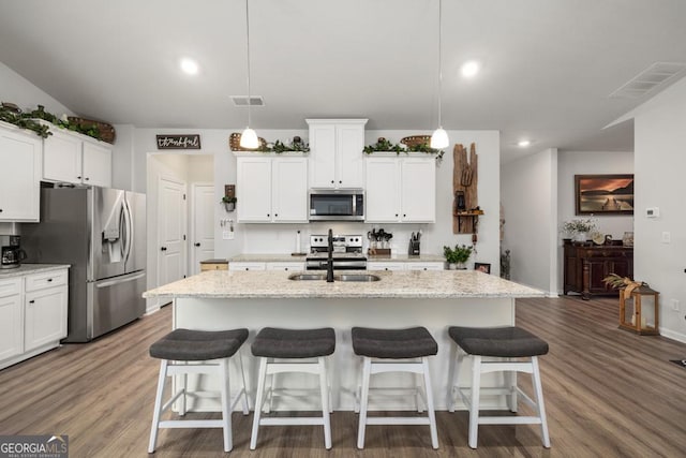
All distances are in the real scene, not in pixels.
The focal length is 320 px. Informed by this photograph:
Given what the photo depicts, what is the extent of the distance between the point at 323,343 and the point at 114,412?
1635mm

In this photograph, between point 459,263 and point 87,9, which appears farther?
point 459,263

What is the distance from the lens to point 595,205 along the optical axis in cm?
586

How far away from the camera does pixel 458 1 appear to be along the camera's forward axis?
2.74 meters

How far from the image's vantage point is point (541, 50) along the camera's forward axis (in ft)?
10.6

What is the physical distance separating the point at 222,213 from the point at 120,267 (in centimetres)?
141

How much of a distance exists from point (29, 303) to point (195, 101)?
275cm

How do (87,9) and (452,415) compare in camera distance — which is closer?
(452,415)

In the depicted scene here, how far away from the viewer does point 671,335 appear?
11.9 feet

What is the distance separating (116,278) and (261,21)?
330cm

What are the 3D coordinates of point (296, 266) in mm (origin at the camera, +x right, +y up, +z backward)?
(-591, -475, -4023)

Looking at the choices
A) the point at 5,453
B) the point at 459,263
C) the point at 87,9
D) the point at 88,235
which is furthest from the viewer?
the point at 459,263

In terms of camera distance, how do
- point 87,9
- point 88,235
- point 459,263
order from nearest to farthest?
point 87,9 → point 88,235 → point 459,263

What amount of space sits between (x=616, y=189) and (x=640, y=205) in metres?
2.23

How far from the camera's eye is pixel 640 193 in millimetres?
4059

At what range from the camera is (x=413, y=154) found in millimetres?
4266

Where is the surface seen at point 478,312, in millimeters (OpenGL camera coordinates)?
(933, -575, -2184)

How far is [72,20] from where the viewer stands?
2.95 meters

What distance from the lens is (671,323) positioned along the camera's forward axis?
366 cm

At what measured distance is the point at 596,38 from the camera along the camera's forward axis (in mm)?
3076

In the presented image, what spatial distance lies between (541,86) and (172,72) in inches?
167

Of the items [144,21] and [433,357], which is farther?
[144,21]

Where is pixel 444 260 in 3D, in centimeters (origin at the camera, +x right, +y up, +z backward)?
(131, -40, -411)
